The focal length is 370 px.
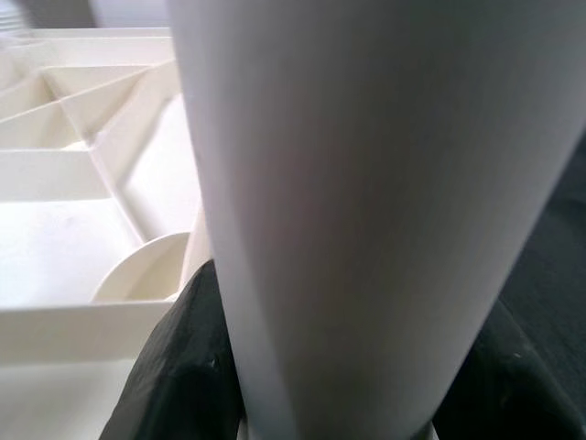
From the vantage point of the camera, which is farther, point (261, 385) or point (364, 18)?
point (261, 385)

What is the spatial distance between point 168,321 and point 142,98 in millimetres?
235

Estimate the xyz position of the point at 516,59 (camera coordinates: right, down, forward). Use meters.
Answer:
(0.024, -0.017, 0.040)

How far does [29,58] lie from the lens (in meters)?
0.31

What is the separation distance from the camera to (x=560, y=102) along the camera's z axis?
4.4 centimetres

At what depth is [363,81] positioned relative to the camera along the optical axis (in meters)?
0.04

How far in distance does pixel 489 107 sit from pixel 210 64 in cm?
3.4

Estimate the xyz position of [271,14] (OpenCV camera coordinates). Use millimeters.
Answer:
(-2, -22, 41)

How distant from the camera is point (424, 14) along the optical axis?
0.04m

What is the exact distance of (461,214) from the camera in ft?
0.16

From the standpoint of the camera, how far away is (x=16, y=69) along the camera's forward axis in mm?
295

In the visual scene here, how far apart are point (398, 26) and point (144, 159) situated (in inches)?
7.98

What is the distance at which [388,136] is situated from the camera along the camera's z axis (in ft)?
0.14

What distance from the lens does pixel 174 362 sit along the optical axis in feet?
0.18

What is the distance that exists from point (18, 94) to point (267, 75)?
0.30 metres

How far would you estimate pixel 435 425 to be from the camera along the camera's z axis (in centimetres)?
6.2

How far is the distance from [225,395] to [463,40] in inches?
2.29

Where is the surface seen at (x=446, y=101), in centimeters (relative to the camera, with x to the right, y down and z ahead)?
(1.7, -1.3, 4.1)

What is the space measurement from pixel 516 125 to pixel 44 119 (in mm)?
261
